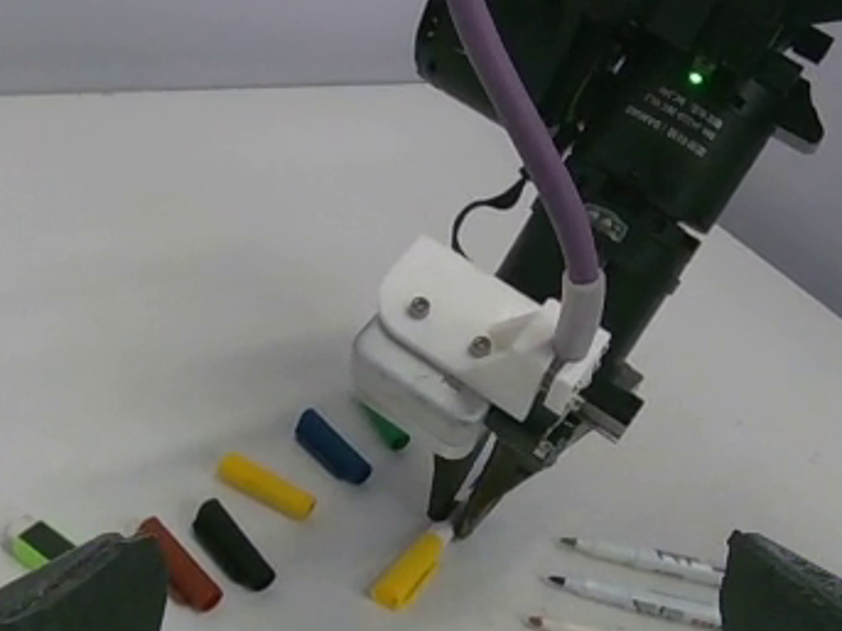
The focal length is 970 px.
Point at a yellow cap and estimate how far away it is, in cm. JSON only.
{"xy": [246, 475], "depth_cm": 39.8}
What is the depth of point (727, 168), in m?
0.308
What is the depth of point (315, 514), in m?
0.405
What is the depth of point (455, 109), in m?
0.769
